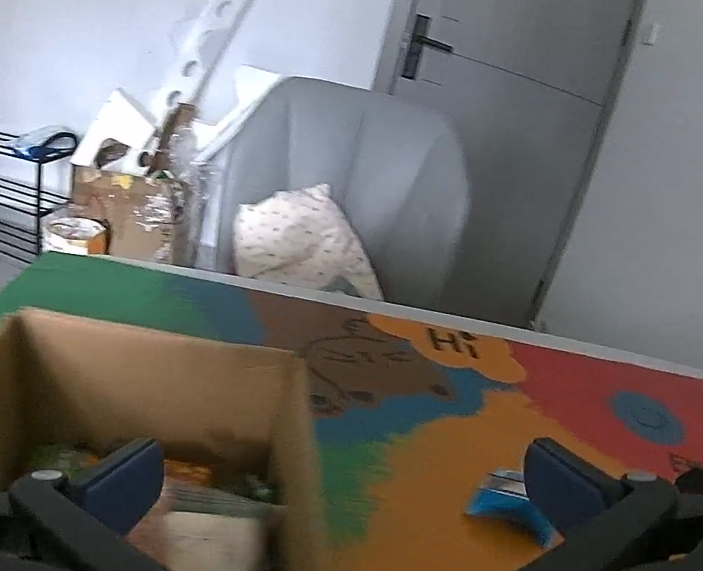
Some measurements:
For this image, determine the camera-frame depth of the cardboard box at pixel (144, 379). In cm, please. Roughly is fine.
27 cm.
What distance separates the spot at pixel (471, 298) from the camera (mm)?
2172 mm.
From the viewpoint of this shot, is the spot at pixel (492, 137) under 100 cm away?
Nope.
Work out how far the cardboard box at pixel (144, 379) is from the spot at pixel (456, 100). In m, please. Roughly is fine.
1.79 m.
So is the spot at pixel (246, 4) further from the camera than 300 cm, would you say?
Nope.
